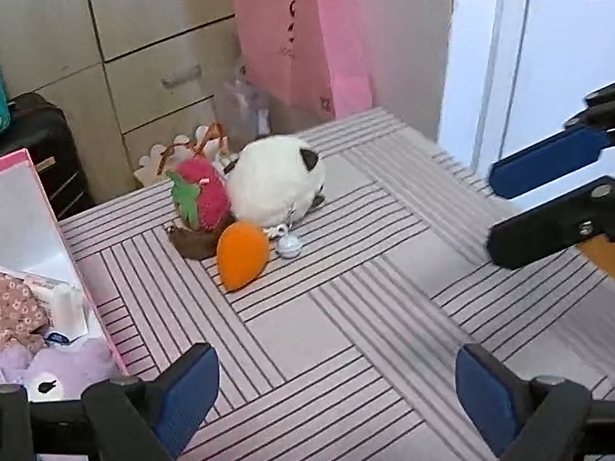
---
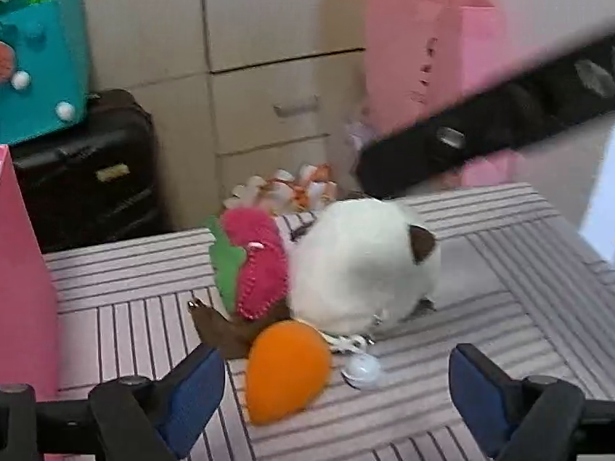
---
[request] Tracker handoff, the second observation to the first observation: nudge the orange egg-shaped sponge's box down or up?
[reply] up
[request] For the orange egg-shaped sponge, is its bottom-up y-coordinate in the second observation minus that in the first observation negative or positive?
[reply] negative
